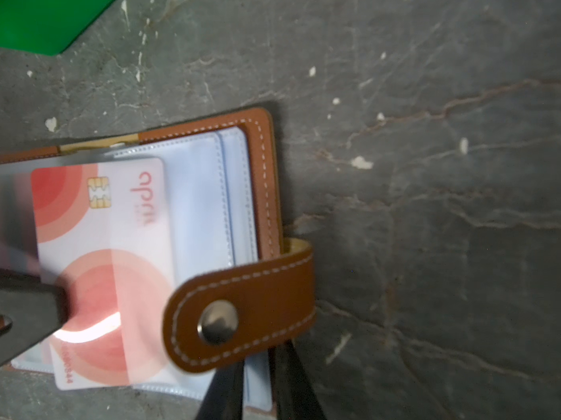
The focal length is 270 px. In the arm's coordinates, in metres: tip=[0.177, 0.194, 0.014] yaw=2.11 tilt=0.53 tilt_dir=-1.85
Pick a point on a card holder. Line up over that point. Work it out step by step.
Card holder: pixel (267, 287)
Where the gripper would land: (257, 349)
Offset right in the picture ≈ 0.011 m
Offset up in the picture ≈ 0.030 m
Picture right, in the arm's axes = (cos(yaw), sin(yaw)) = (cos(2.11), sin(2.11)) = (-0.513, 0.858)
Picture up, in the arm's axes = (-sin(yaw), cos(yaw)) = (-0.858, -0.513)
Move = offset right × picture right + offset up × picture up = 0.011 × (-0.513, 0.858) + 0.030 × (-0.858, -0.513) = (-0.031, -0.006) m
Target = tip + move = (0.177, 0.194) + (-0.031, -0.006) = (0.146, 0.188) m
Length of the move = √((-0.031)² + (-0.006)²) = 0.032 m
Lined up before the move (within 0.02 m)? 0.032 ≥ 0.02, so no
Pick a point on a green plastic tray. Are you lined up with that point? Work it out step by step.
Green plastic tray: pixel (27, 3)
Where the gripper would land: (257, 349)
Offset right in the picture ≈ -0.076 m
Offset up in the picture ≈ 0.112 m
Picture right, in the arm's axes = (cos(yaw), sin(yaw)) = (cos(2.11), sin(2.11)) = (-0.513, 0.858)
Picture up, in the arm's axes = (-sin(yaw), cos(yaw)) = (-0.858, -0.513)
Move = offset right × picture right + offset up × picture up = -0.076 × (-0.513, 0.858) + 0.112 × (-0.858, -0.513) = (-0.057, -0.123) m
Target = tip + move = (0.177, 0.194) + (-0.057, -0.123) = (0.120, 0.071) m
Length of the move = √((-0.057)² + (-0.123)²) = 0.136 m
Lined up (within 0.02 m)? 0.136 ≥ 0.02, so no
